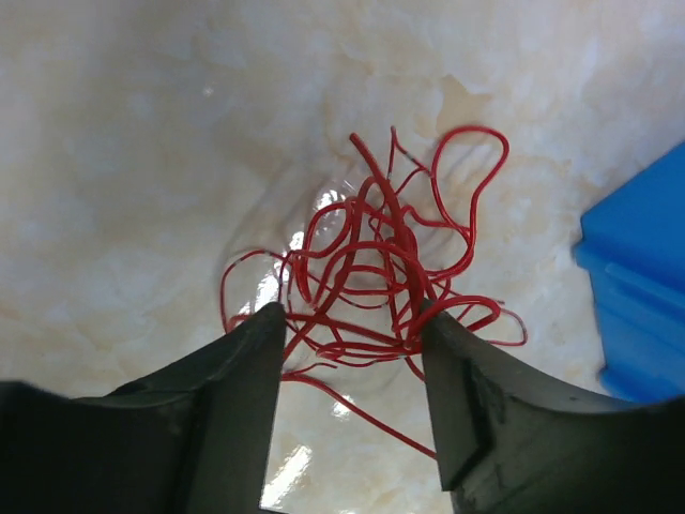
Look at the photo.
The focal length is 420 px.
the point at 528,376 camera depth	8.1 cm
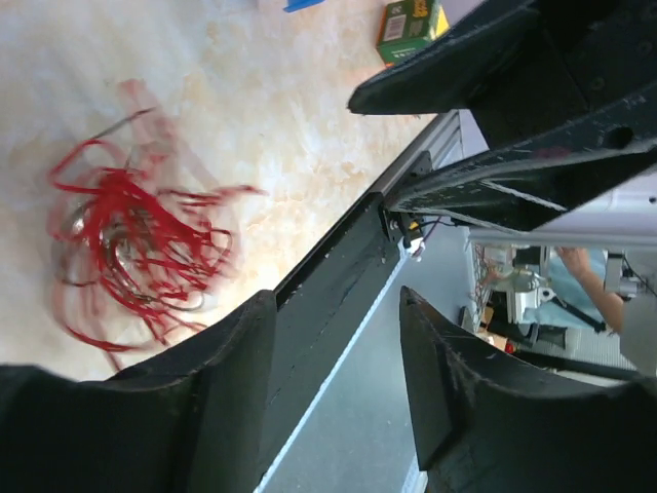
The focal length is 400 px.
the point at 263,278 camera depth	35.1 cm
